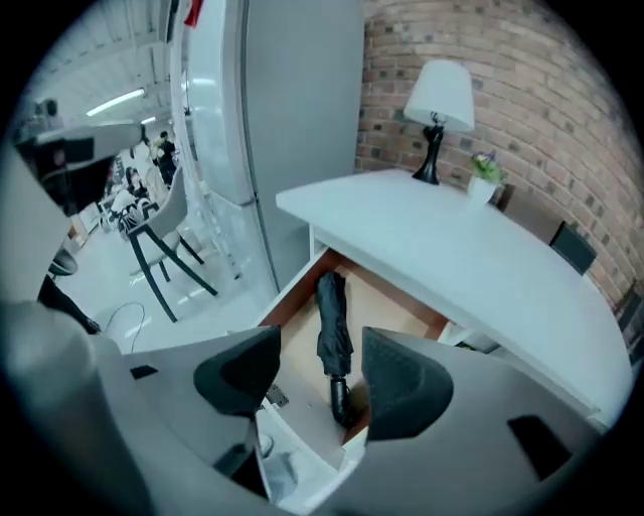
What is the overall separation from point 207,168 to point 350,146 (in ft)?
1.92

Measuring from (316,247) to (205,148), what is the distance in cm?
53.1

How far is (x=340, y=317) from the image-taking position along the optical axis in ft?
1.04

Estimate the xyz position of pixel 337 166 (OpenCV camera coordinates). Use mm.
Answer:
(59, -359, 566)

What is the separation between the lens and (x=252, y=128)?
0.907 ft

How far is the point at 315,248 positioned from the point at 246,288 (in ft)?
2.82

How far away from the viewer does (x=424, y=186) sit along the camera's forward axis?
35.6 cm

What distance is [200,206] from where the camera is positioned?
0.66 meters

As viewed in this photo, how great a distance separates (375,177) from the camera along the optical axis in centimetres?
36.9

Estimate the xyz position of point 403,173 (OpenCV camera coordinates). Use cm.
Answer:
(28.5, -29.0, 46.9)

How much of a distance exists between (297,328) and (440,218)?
396 millimetres

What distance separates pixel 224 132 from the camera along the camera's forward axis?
255 mm

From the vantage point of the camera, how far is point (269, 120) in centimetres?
29.2

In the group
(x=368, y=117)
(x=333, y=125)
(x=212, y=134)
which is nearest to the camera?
(x=212, y=134)

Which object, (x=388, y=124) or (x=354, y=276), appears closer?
(x=354, y=276)

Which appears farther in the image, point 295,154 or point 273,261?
point 273,261

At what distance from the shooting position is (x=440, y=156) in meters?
0.42

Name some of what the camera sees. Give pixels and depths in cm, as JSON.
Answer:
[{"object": "open drawer", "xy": [297, 291], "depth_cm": 34.0}, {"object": "umbrella", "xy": [331, 328], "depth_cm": 30.2}]
